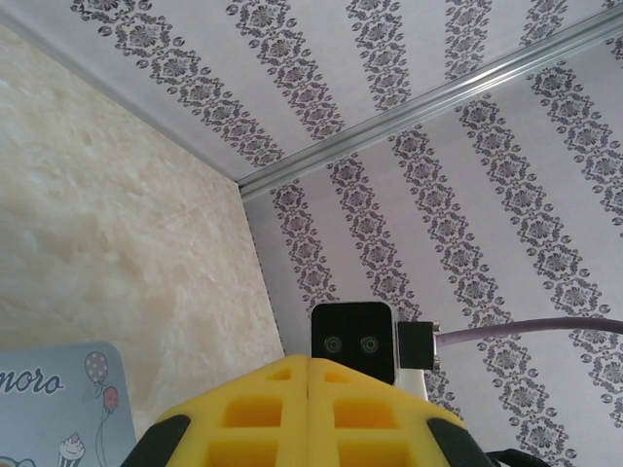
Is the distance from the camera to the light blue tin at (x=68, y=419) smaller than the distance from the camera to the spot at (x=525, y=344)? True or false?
true
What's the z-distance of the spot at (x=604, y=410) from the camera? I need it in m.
0.563 m.
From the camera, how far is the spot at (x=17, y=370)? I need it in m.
Roughly 0.173 m.
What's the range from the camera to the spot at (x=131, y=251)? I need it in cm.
Roughly 39.4 cm from the viewpoint.
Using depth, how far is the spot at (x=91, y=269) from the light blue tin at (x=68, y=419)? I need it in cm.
Around 17.6 cm.
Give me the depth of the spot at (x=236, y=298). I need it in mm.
The depth is 570 mm.
